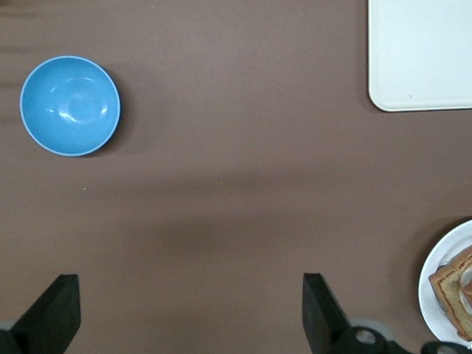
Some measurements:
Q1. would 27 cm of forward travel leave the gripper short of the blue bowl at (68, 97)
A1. Yes

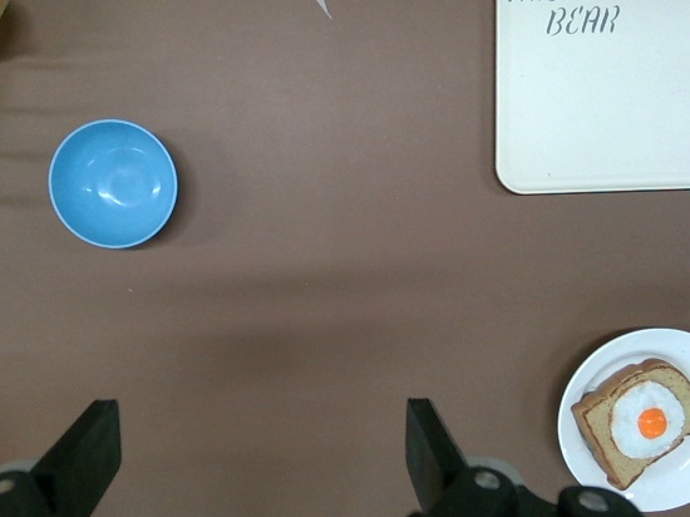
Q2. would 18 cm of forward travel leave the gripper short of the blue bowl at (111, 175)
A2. Yes

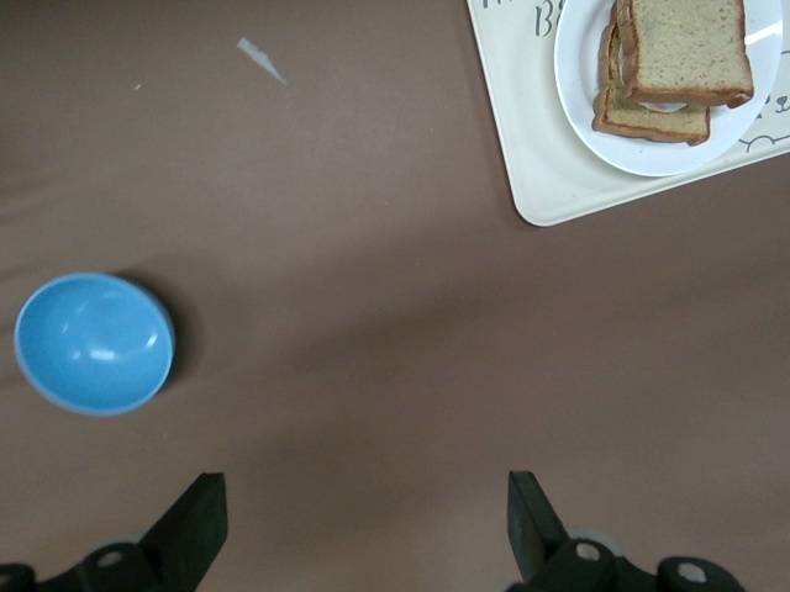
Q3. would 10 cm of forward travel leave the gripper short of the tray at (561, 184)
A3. Yes

